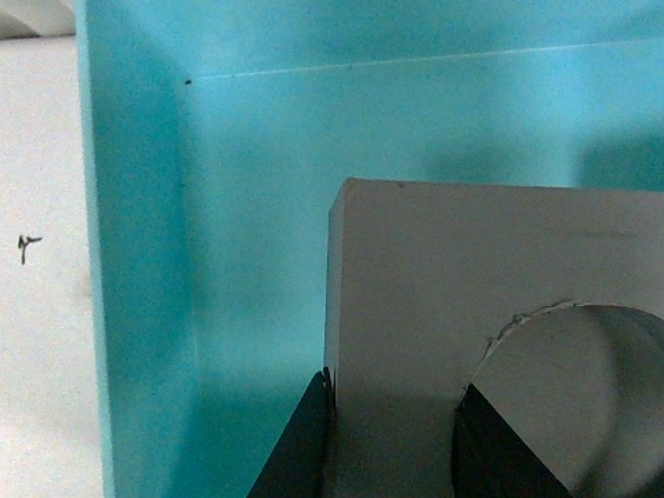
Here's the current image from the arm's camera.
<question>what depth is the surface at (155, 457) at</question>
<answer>About 20 cm</answer>
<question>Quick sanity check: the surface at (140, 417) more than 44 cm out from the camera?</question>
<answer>Nope</answer>
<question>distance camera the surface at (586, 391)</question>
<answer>About 11 cm</answer>
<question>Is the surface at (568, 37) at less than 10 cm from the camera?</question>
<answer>Nope</answer>
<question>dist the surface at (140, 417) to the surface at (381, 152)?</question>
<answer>About 17 cm</answer>
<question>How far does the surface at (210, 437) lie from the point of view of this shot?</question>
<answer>About 26 cm</answer>
